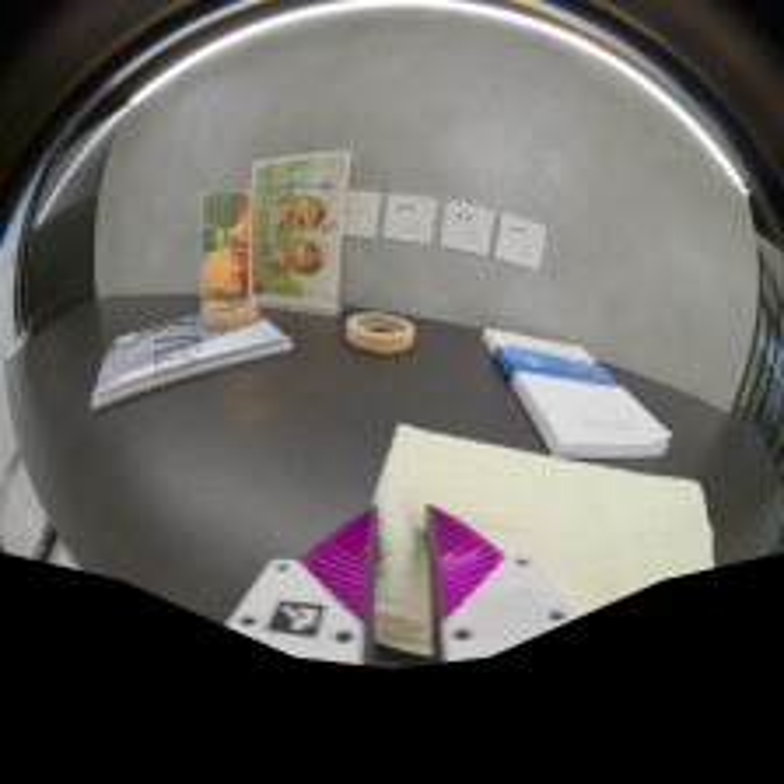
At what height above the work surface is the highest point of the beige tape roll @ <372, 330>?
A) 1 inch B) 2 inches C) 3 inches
A
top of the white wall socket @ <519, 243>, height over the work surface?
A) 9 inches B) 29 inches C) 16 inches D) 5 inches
A
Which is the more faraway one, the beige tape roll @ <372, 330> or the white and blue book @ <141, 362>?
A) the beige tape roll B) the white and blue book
A
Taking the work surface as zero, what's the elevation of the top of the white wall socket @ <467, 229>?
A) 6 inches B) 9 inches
B
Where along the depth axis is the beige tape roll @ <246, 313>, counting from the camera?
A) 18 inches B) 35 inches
A
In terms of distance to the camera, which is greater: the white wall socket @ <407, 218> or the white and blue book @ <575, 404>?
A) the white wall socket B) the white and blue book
A
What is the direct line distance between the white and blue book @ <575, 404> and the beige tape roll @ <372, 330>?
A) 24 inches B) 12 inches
B
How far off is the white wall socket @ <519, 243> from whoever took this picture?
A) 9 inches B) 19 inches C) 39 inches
B
